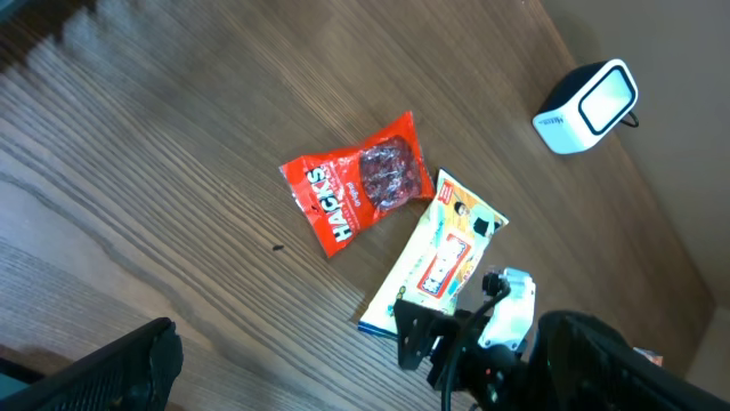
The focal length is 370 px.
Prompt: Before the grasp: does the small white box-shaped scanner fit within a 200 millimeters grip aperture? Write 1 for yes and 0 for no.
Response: 1

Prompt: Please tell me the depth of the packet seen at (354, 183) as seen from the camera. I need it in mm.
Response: Approximately 410 millimeters.

